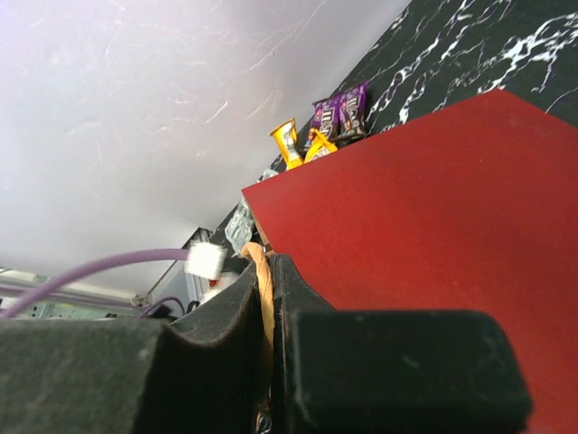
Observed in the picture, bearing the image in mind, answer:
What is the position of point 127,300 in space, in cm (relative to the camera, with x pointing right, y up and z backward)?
(-41.9, -20.7, -91.4)

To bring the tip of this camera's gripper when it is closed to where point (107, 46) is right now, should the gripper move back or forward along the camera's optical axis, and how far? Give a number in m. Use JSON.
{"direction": "forward", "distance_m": 0.378}

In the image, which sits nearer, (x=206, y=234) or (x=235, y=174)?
(x=235, y=174)

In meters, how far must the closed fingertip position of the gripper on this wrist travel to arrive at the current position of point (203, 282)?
0.649

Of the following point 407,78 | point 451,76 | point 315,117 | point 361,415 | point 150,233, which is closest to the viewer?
point 361,415

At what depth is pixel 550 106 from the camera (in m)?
0.381

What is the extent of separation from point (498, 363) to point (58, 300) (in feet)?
3.230

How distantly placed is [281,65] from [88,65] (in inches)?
12.10

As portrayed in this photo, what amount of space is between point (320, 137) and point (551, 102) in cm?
30.1

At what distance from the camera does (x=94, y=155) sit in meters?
0.636

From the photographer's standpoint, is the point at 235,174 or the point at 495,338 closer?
the point at 495,338

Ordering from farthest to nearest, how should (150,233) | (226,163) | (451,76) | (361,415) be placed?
1. (150,233)
2. (226,163)
3. (451,76)
4. (361,415)

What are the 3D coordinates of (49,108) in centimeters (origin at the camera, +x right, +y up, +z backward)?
(-38.3, 17.9, -55.9)

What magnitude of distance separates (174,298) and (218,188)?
27.3 centimetres

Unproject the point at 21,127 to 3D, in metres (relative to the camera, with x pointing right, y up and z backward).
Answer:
(-0.432, 0.150, -0.565)

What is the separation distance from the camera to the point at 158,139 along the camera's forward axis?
65.3 centimetres

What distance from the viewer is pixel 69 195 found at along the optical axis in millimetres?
676

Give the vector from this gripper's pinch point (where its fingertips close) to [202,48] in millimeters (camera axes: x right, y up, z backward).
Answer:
(-132, 294, -420)

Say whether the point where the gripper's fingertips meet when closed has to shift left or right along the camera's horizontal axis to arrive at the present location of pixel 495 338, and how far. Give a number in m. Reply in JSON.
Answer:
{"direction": "right", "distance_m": 0.028}

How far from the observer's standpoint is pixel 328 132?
1.993 ft

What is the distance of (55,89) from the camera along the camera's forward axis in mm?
544

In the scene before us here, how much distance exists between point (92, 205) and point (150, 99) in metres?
0.259

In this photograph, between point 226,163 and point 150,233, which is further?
point 150,233

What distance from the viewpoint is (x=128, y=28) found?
0.520m

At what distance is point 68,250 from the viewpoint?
2.508 feet

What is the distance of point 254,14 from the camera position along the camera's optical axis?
557 millimetres

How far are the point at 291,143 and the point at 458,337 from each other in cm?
61.7
